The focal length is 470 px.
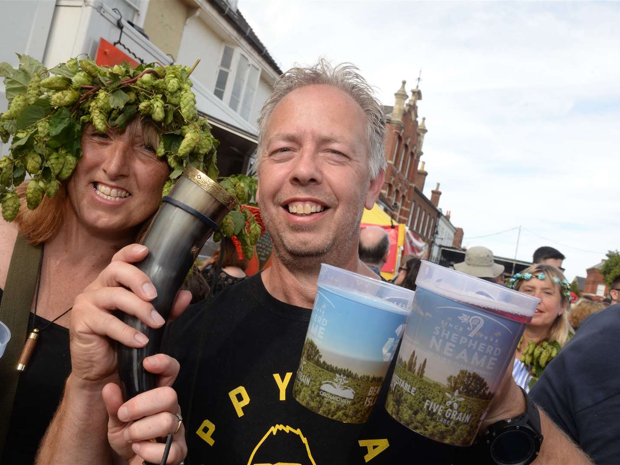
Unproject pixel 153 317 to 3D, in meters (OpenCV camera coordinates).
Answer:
(-0.45, 0.24, 1.34)

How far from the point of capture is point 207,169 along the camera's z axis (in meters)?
2.24

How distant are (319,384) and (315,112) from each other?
1186 millimetres

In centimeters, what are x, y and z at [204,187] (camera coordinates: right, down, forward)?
(-29, -12, 131)

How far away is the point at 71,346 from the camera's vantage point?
146cm

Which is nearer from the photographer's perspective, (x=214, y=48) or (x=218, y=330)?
(x=218, y=330)

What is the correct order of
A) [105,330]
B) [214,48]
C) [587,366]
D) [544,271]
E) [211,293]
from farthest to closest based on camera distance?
1. [214,48]
2. [544,271]
3. [587,366]
4. [211,293]
5. [105,330]

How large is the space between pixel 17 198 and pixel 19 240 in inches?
8.7

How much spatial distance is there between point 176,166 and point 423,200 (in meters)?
53.8

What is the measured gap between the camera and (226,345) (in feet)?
6.18

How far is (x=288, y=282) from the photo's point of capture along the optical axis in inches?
76.1

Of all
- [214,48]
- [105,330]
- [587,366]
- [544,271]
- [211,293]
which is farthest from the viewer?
[214,48]

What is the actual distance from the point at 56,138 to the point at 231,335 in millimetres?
1154

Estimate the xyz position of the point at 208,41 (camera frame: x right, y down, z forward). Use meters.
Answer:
(-3.32, -6.24, 15.29)

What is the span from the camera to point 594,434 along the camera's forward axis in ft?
5.88

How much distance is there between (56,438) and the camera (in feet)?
5.11

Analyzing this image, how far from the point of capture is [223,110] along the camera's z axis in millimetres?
12464

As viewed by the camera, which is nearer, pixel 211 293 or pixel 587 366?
pixel 211 293

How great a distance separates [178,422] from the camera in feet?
4.47

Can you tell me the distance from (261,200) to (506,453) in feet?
4.12

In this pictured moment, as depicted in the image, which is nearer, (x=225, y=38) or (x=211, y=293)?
(x=211, y=293)

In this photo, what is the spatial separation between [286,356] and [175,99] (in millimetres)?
1217

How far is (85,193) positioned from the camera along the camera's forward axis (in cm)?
216
